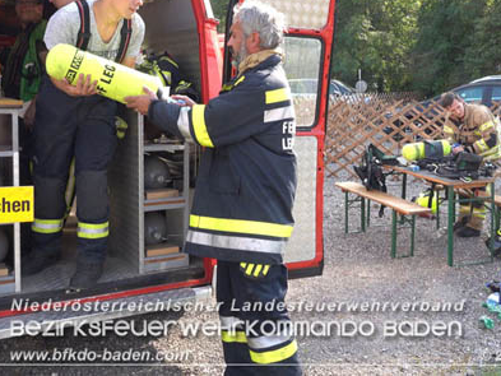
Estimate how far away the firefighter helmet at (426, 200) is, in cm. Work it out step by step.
Edge pixels: (414, 201), (438, 201)
Real size ≈ 29.0 cm
Apparent size = 438 - 414 = 24 px
Focal length ≈ 580 px
Depth = focal length * real size / apparent size = 580 * 29.0 / 24 = 700.8 cm
